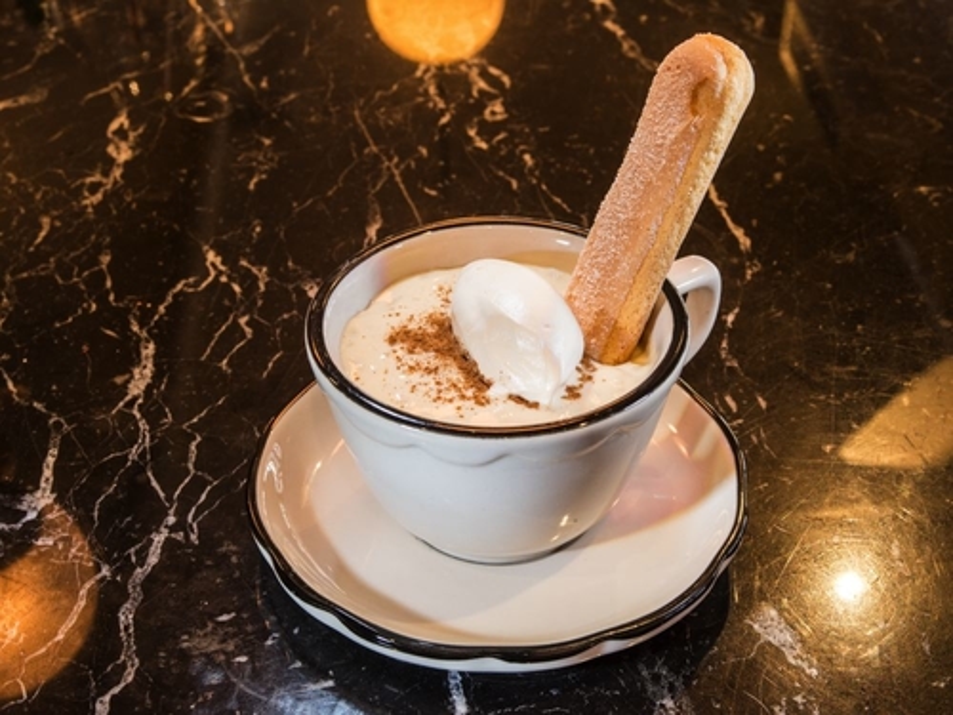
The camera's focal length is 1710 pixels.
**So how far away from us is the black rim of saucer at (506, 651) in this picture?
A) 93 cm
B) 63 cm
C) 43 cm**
C)

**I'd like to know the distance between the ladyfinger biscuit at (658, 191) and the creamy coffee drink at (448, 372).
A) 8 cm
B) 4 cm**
A)

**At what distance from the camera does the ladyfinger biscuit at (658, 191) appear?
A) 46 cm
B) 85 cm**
A)

